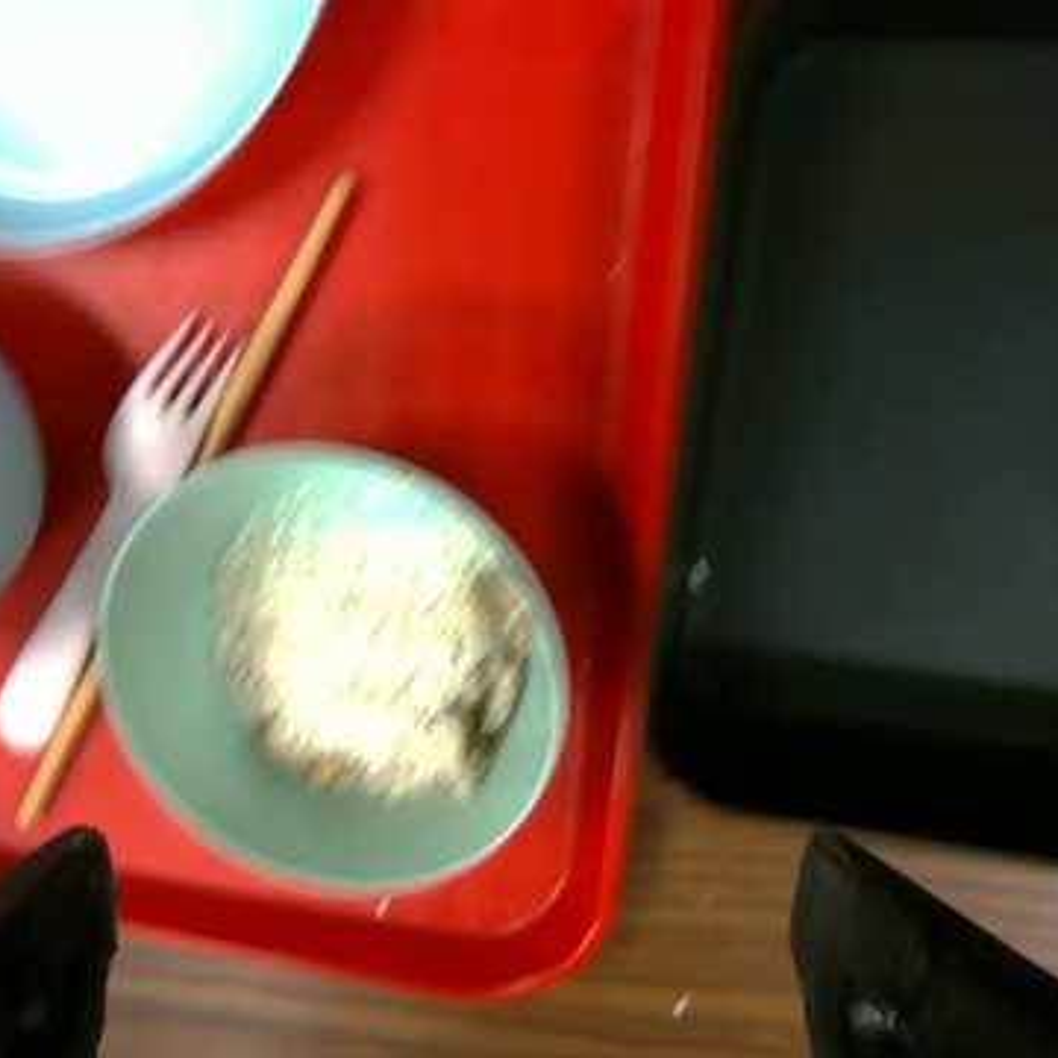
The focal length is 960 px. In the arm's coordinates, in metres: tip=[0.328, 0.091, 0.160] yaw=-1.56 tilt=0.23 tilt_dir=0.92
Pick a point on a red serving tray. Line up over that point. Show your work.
Red serving tray: at (515, 113)
Going straight down, the gripper lands at: (570, 481)
Gap right in the picture ≈ -0.016 m
Gap up in the picture ≈ 0.090 m
Picture right, in the arm's axes = (cos(yaw), sin(yaw)) = (cos(-1.56), sin(-1.56)) = (0.011, -1.000)
Picture up, in the arm's axes = (-sin(yaw), cos(yaw)) = (1.000, 0.011)
Move = gap right · picture right + gap up · picture up = -0.016 · (0.011, -1.000) + 0.090 · (1.000, 0.011) = (0.090, 0.017) m
New position = tip + move = (0.328, 0.091) + (0.090, 0.017) = (0.418, 0.108) m
Distance to move = √(0.090² + 0.017²) = 0.092 m
Already lined up (within 0.02 m)? 0.092 ≥ 0.02, so no
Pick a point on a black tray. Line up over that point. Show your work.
Black tray: at (1033, 598)
Going straight down, the gripper lands at: (570, 481)
Gap right in the picture ≈ 0.116 m
Gap up in the picture ≈ -0.024 m
Picture right, in the arm's axes = (cos(yaw), sin(yaw)) = (cos(-1.56), sin(-1.56)) = (0.011, -1.000)
Picture up, in the arm's axes = (-sin(yaw), cos(yaw)) = (1.000, 0.011)
Move = gap right · picture right + gap up · picture up = 0.116 · (0.011, -1.000) + (-0.024) · (1.000, 0.011) = (-0.023, -0.116) m
New position = tip + move = (0.328, 0.091) + (-0.023, -0.116) = (0.305, -0.025) m
Distance to move = √((-0.023)² + (-0.116)²) = 0.118 m
Already lined up (within 0.02 m)? 0.118 ≥ 0.02, so no
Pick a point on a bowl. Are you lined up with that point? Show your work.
Bowl: at (339, 841)
Going straight down, the gripper lands at: (570, 481)
Gap right in the picture ≈ -0.059 m
Gap up in the picture ≈ -0.101 m
Picture right, in the arm's axes = (cos(yaw), sin(yaw)) = (cos(-1.56), sin(-1.56)) = (0.011, -1.000)
Picture up, in the arm's axes = (-sin(yaw), cos(yaw)) = (1.000, 0.011)
Move = gap right · picture right + gap up · picture up = -0.059 · (0.011, -1.000) + (-0.101) · (1.000, 0.011) = (-0.102, 0.058) m
New position = tip + move = (0.328, 0.091) + (-0.102, 0.058) = (0.226, 0.149) m
Distance to move = √((-0.102)² + 0.058²) = 0.117 m
Lined up (within 0.02 m)? 0.117 ≥ 0.02, so no
